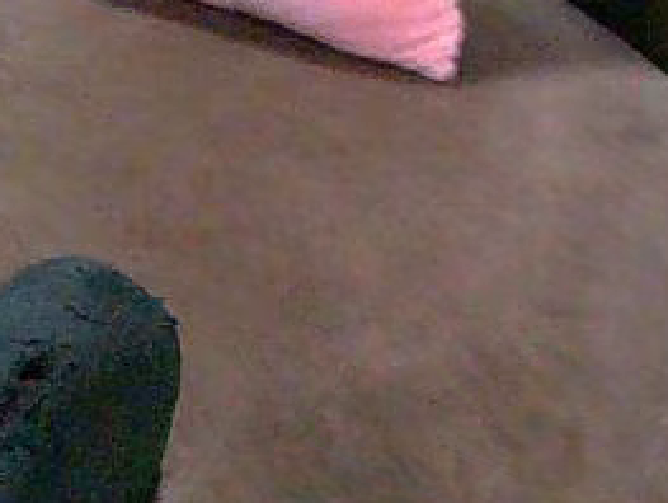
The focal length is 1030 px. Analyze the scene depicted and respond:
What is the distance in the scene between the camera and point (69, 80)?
1.606 feet

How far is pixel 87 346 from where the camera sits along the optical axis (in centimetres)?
8.3

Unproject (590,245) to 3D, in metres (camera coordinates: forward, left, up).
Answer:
(0.461, -0.116, 0.003)

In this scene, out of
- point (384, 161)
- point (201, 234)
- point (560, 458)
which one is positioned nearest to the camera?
point (560, 458)

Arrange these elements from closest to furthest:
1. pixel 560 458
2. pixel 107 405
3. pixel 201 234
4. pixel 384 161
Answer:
pixel 107 405 → pixel 560 458 → pixel 201 234 → pixel 384 161

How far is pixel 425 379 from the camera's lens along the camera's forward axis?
1.262 ft

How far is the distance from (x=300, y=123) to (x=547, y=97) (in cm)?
15.2

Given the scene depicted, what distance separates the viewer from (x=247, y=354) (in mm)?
384

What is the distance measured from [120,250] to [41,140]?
77mm

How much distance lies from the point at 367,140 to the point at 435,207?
0.171 feet

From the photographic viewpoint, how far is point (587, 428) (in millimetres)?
383

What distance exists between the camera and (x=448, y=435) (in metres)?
0.370

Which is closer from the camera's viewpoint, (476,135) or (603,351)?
(603,351)

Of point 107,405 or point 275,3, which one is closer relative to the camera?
point 107,405

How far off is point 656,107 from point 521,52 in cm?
8.4

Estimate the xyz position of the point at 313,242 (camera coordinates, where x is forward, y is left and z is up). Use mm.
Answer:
(426, 8, 4)

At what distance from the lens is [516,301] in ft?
1.383

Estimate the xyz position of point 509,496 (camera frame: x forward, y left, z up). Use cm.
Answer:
(35.8, -6.1, -8.5)

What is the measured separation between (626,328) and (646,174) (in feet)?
0.417

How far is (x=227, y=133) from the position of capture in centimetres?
47.1

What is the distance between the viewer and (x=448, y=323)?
1.329ft

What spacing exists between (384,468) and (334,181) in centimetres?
14.5
